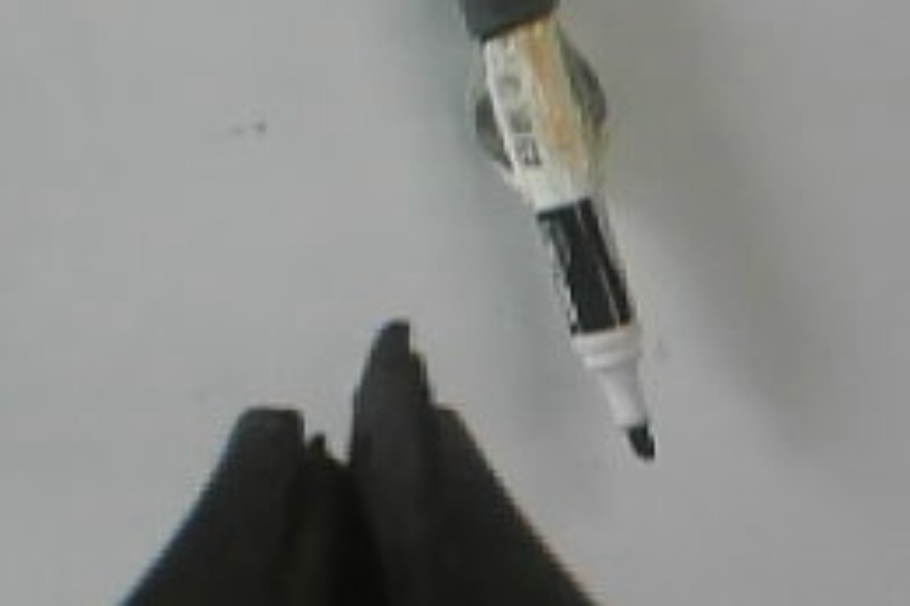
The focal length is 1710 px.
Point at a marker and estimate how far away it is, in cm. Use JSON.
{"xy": [537, 96], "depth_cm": 35.6}
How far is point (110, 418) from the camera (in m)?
0.39
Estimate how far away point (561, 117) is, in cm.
35.6
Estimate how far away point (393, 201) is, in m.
0.39
